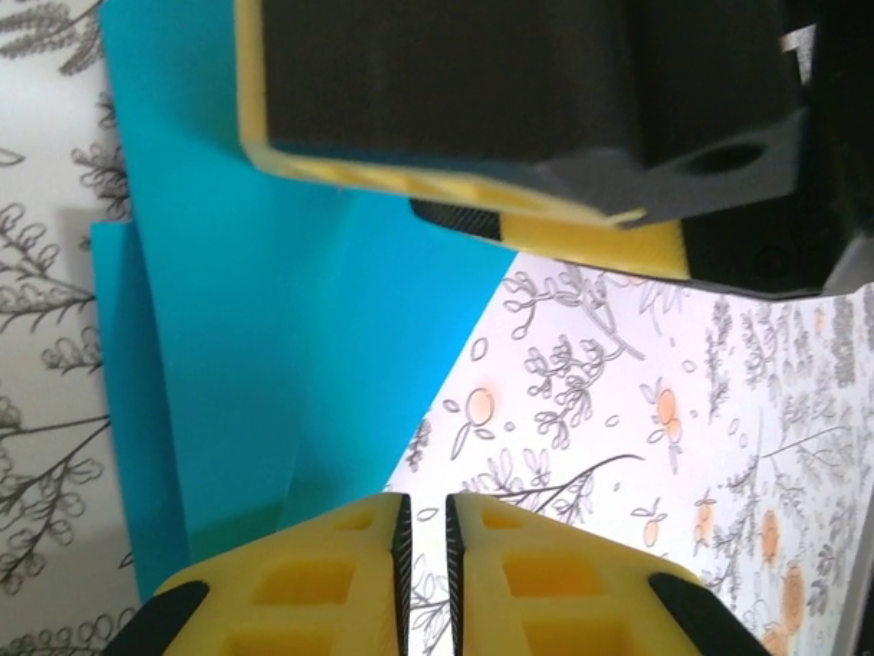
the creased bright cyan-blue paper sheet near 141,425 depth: 9cm
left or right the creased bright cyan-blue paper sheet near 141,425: left
